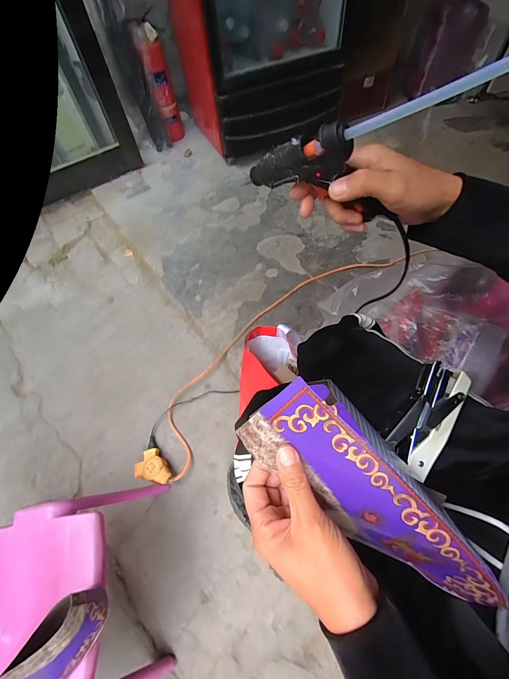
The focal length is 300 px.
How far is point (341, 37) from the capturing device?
112.8 cm

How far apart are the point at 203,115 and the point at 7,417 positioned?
1.401 metres

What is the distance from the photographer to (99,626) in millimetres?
439

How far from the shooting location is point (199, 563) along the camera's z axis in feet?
2.244

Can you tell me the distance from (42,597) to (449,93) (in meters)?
0.813

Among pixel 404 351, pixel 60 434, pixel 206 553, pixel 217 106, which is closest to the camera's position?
pixel 404 351

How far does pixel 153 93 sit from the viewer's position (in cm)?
125.5

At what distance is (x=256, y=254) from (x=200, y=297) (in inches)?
10.45

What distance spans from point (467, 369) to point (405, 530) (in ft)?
1.514

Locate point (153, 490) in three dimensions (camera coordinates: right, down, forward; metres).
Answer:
(-0.239, 0.358, 0.709)

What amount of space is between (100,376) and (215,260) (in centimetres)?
53.9

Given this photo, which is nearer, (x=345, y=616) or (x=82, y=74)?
(x=345, y=616)

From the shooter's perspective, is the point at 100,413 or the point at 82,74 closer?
the point at 100,413

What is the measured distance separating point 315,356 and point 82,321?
0.920 meters

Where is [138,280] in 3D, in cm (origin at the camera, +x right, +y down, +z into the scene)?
(-41.5, -21.1, 106.9)

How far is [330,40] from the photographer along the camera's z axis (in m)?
1.128

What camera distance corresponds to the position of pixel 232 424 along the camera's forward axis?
81.6 cm

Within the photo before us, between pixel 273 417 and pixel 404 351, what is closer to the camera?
pixel 273 417

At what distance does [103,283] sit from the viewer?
1.085 m

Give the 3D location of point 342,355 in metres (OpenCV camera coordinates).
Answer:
(0.102, 0.019, 0.347)

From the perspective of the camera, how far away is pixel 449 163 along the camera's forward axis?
4.498 ft

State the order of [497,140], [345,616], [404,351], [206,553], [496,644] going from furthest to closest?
1. [497,140]
2. [206,553]
3. [404,351]
4. [496,644]
5. [345,616]

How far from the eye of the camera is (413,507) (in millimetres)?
232
